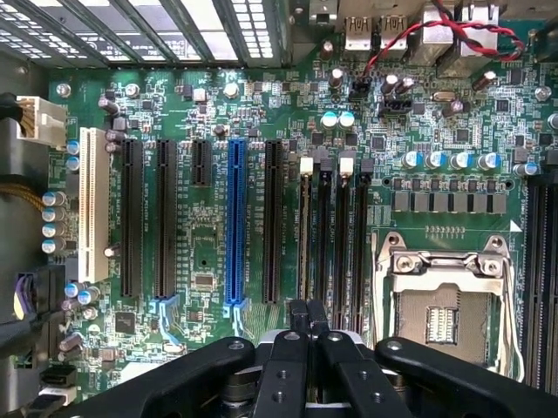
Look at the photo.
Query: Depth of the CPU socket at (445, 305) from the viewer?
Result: The depth of the CPU socket at (445, 305) is 18.8cm.
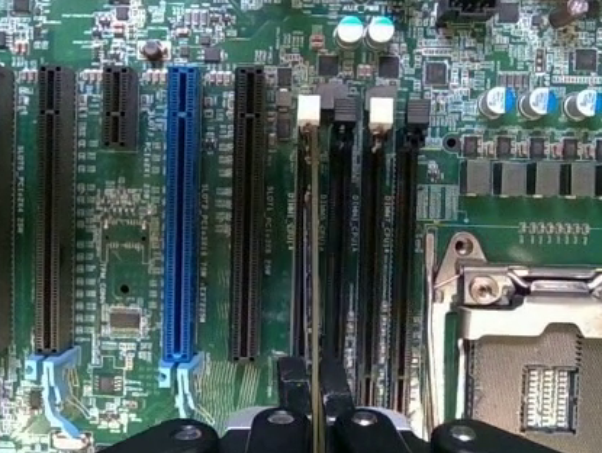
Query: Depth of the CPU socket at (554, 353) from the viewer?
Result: The depth of the CPU socket at (554, 353) is 18.2cm.
